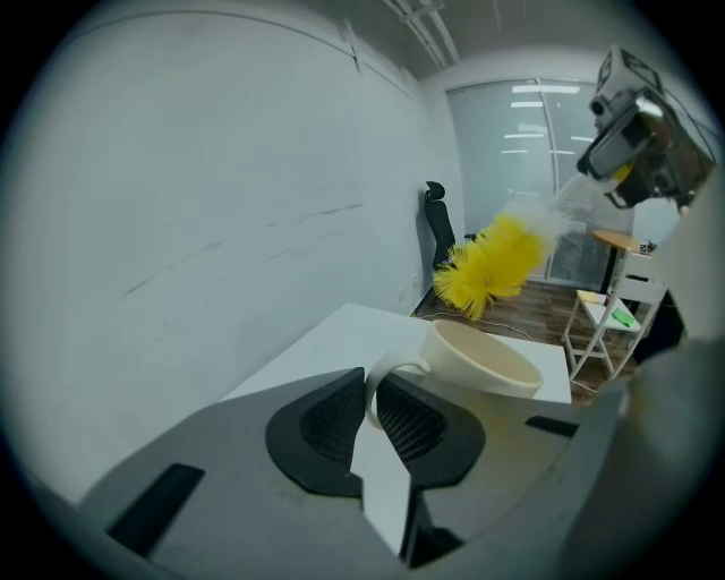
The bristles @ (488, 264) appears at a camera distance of 12cm.
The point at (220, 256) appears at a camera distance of 42cm.
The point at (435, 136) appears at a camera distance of 159cm.
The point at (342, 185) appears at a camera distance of 75cm.
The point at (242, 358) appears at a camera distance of 50cm.
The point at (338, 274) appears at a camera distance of 81cm.
